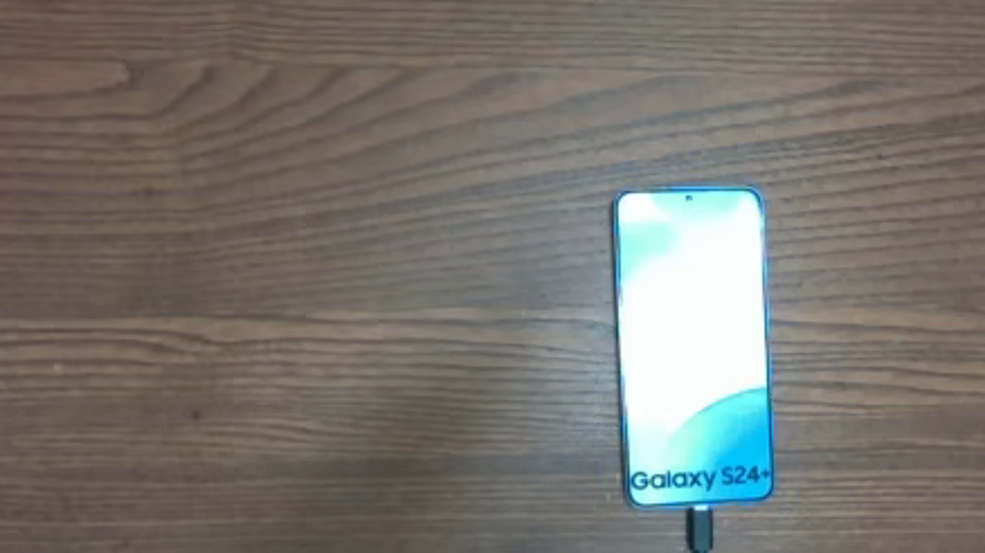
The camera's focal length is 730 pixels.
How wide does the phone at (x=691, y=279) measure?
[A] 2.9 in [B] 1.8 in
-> A
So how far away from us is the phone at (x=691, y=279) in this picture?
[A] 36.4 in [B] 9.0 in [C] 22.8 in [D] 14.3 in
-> D
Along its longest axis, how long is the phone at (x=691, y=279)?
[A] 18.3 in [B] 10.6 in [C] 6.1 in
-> C
